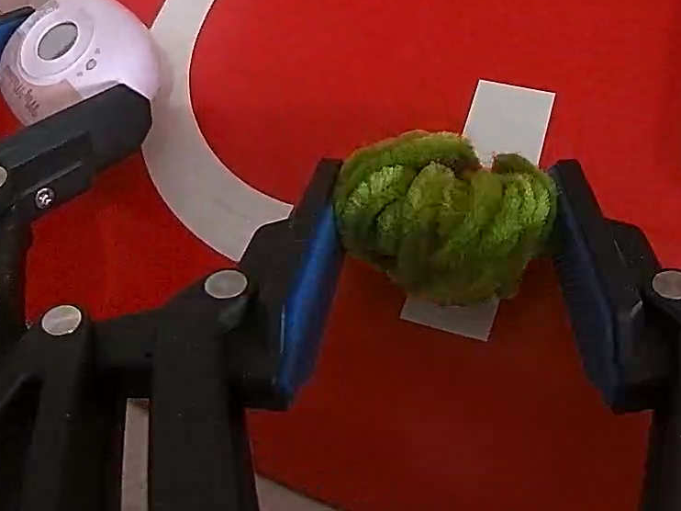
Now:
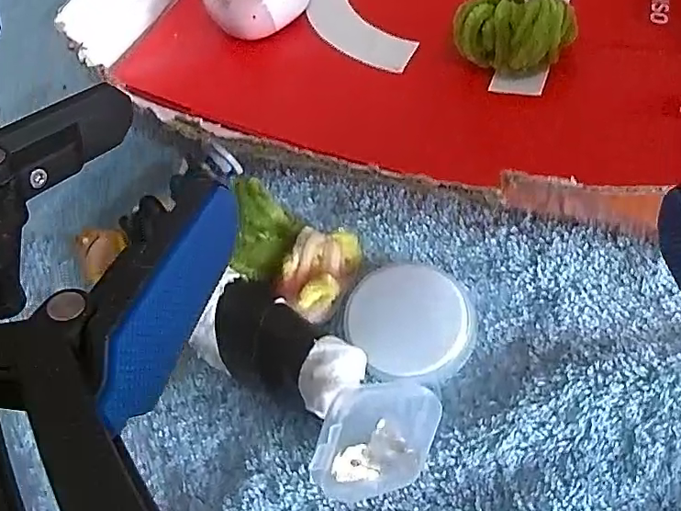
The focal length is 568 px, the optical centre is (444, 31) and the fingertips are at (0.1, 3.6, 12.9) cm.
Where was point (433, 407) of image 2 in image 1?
out of view
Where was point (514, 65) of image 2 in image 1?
[435, 298]
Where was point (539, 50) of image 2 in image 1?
[484, 283]
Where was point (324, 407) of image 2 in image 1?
out of view
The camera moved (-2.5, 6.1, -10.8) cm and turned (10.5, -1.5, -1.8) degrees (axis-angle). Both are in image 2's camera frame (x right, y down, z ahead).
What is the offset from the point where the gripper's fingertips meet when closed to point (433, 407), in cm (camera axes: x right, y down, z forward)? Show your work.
Match in image 1: out of view, so can't triangulate
Estimated depth ≈ 12.9 cm
Right of the camera ≈ -0.3 cm
Down from the camera ≈ 10.1 cm
Offset = (right, down, depth) - fingertips = (-0.3, 10.1, 12.9) - (0.1, 3.6, 12.9) = (-0.4, 6.5, 0.0) cm
Between the fingers? no
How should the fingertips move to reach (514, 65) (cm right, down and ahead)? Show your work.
Match in image 1: (435, 298)
Lens distortion: large, but it has little effect on this depth
Corrected for the turn = (435, 298) rotated by (-10.5, 1.5, 1.8) degrees = (439, 438)
Parallax in y = 438 - 65 = 373 px
Pixels from centre = 438 - 31 = 407 px
Depth = (focal length * move down - pixels from centre * move ahead) / parallax = (568 * 6.1 - 407 * (-10.8)) / 373 = (3464.8 - (-4395.6)) / 373 = 7860.4 / 373 = 21.1 cm
Right of the camera = (x - centre x) * depth / focal length = (514 - 444) * 21.1 / 568 = 2.6 cm
Down from the camera = (y - centre y) * depth / focal length = (65 - 31) * 21.1 / 568 = 1.3 cm
Offset = (right, down, depth) - fingertips = (2.6, 1.3, 21.1) - (0.1, 3.6, 12.9) = (2.5, -2.3, 8.2) cm
Between the fingers? no
